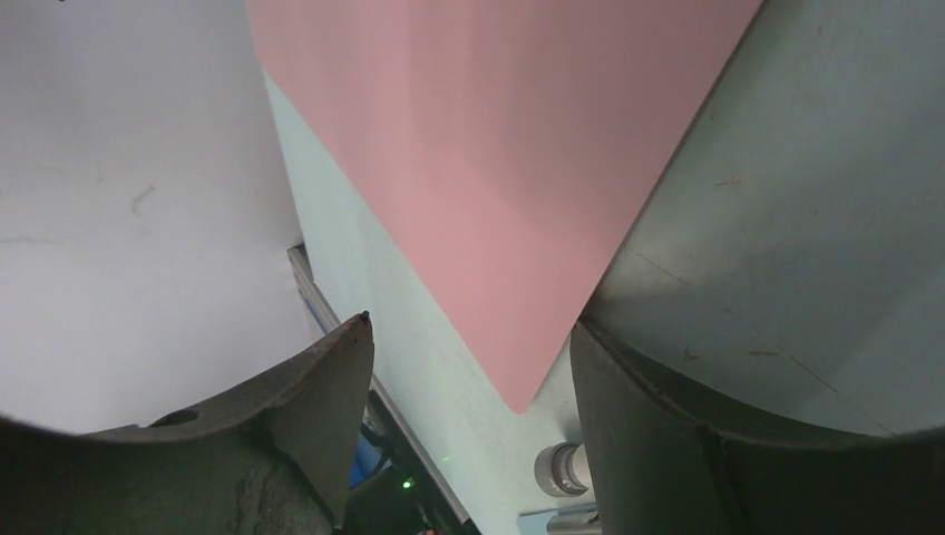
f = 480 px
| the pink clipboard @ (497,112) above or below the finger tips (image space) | Above |
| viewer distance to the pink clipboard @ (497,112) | 14.1 cm |
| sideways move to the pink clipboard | Right: 0.8 cm |
